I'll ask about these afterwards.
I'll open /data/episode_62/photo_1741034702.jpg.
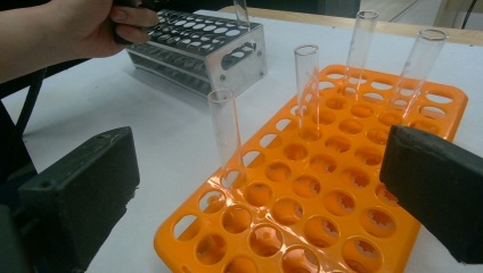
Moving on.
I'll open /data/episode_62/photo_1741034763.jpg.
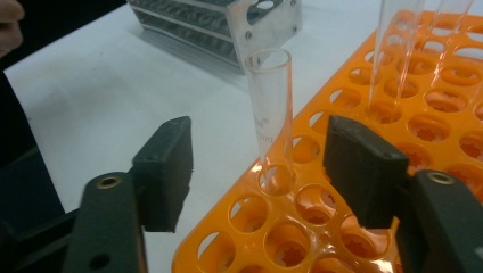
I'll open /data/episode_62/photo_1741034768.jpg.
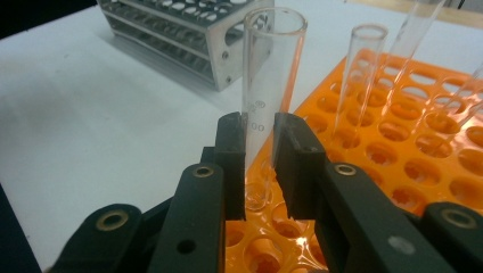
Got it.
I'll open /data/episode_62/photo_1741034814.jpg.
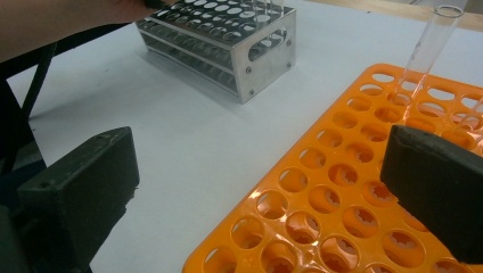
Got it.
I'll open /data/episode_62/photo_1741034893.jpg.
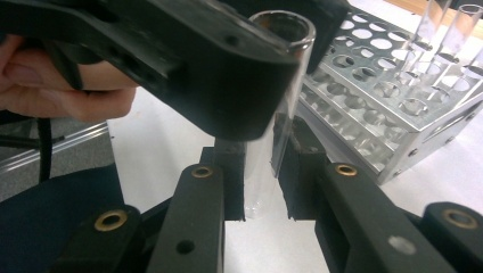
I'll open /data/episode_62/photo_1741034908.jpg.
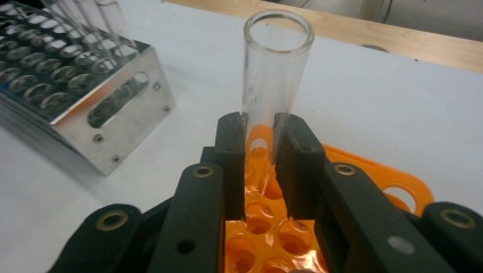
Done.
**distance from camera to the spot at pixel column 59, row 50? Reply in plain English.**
The range from the camera to the spot at pixel column 59, row 50 is 8.6 inches.

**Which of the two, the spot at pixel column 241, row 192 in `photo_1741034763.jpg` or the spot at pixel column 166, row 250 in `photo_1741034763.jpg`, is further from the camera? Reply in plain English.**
Of the spot at pixel column 241, row 192 in `photo_1741034763.jpg` and the spot at pixel column 166, row 250 in `photo_1741034763.jpg`, the camera is farther from the spot at pixel column 166, row 250 in `photo_1741034763.jpg`.

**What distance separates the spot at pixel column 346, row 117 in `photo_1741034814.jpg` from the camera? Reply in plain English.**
In camera coordinates, the spot at pixel column 346, row 117 in `photo_1741034814.jpg` has a depth of 7.6 inches.

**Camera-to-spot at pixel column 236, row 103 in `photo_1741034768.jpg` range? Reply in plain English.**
Relative to the camera, the spot at pixel column 236, row 103 in `photo_1741034768.jpg` sits at a depth of 10.3 inches.

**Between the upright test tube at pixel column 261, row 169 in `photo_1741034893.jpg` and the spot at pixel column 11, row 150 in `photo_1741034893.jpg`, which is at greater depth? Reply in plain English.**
Of the upright test tube at pixel column 261, row 169 in `photo_1741034893.jpg` and the spot at pixel column 11, row 150 in `photo_1741034893.jpg`, the one with the larger depth is the spot at pixel column 11, row 150 in `photo_1741034893.jpg`.

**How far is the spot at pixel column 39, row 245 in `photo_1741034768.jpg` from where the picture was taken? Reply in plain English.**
The distance from the camera to the spot at pixel column 39, row 245 in `photo_1741034768.jpg` is 7.1 inches.

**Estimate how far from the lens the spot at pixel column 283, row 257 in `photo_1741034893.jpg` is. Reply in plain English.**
The camera sees the spot at pixel column 283, row 257 in `photo_1741034893.jpg` at a depth of 7.4 inches.

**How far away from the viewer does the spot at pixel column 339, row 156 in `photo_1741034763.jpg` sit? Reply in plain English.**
Relative to the camera, the spot at pixel column 339, row 156 in `photo_1741034763.jpg` sits at a depth of 3.3 inches.

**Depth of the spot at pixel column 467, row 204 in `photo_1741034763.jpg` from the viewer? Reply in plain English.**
The distance from the camera to the spot at pixel column 467, row 204 in `photo_1741034763.jpg` is 2.2 inches.

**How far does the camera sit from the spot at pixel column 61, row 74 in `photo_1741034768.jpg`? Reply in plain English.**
Measured from the camera, the spot at pixel column 61, row 74 in `photo_1741034768.jpg` is 13.0 inches away.

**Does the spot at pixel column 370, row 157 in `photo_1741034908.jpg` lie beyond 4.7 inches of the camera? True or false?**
True

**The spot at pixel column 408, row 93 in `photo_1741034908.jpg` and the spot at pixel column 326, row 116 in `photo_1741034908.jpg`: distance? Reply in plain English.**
The Euclidean distance from the spot at pixel column 408, row 93 in `photo_1741034908.jpg` to the spot at pixel column 326, row 116 in `photo_1741034908.jpg` measures 3.6 inches.

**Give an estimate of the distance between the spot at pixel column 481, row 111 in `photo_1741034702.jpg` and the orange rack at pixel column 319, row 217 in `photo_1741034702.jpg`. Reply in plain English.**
From the spot at pixel column 481, row 111 in `photo_1741034702.jpg` to the orange rack at pixel column 319, row 217 in `photo_1741034702.jpg` it is 9.0 inches.

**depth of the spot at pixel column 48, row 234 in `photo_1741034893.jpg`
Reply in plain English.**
The distance between the lens and the spot at pixel column 48, row 234 in `photo_1741034893.jpg` is 9.8 inches.

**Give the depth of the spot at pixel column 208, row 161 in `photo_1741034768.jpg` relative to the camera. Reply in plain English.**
The image puts the spot at pixel column 208, row 161 in `photo_1741034768.jpg` at a depth of 3.5 inches.

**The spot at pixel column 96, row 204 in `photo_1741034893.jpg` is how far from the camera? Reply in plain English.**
The spot at pixel column 96, row 204 in `photo_1741034893.jpg` sits 10.8 inches from the camera.

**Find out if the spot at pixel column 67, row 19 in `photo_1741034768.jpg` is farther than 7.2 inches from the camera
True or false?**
True

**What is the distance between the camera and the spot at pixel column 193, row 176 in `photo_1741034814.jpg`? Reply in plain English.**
From where the picture was taken, the spot at pixel column 193, row 176 in `photo_1741034814.jpg` is about 9.3 inches away.

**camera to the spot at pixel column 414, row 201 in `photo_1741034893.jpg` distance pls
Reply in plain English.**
In camera coordinates, the spot at pixel column 414, row 201 in `photo_1741034893.jpg` has a depth of 8.1 inches.

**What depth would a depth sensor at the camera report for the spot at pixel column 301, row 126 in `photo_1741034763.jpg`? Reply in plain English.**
The depth of the spot at pixel column 301, row 126 in `photo_1741034763.jpg` is 5.6 inches.

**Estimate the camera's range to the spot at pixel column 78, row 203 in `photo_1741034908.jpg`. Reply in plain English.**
The depth at the spot at pixel column 78, row 203 in `photo_1741034908.jpg` is 8.2 inches.

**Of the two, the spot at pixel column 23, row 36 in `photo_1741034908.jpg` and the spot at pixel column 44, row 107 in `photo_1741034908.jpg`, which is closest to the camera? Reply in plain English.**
Checking the spot at pixel column 23, row 36 in `photo_1741034908.jpg` against the spot at pixel column 44, row 107 in `photo_1741034908.jpg`, the one with less depth is the spot at pixel column 44, row 107 in `photo_1741034908.jpg`.

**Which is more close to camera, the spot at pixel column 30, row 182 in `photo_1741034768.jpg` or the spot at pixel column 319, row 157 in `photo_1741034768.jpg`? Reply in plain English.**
Of the two, the spot at pixel column 30, row 182 in `photo_1741034768.jpg` and the spot at pixel column 319, row 157 in `photo_1741034768.jpg`, the one nearest the camera is the spot at pixel column 319, row 157 in `photo_1741034768.jpg`.

